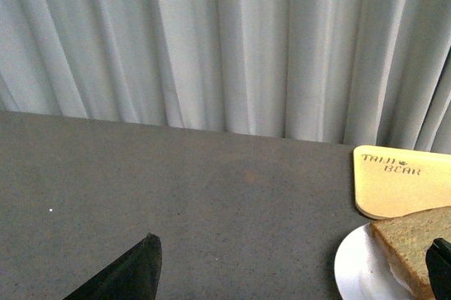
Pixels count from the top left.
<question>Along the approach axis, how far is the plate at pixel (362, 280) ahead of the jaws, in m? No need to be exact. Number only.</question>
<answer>0.19</answer>
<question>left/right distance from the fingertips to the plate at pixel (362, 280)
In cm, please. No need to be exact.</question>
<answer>right by 11</answer>
